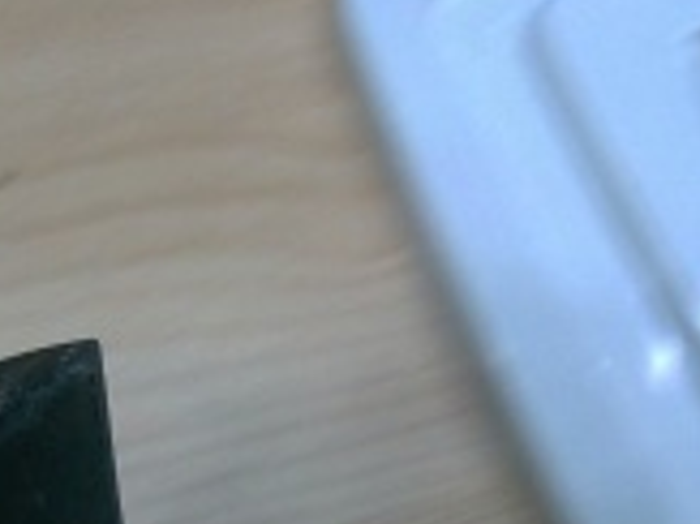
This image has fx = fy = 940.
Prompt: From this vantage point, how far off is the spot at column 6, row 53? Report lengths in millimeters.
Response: 210mm.

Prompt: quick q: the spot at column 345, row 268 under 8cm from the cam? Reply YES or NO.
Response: NO.

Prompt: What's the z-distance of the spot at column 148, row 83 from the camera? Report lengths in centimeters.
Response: 20.4cm.

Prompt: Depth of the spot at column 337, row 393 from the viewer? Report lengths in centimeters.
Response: 16.5cm.

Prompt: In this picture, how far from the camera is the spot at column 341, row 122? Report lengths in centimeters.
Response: 19.7cm.

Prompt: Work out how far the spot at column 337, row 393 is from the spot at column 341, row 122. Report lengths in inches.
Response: 2.4in.

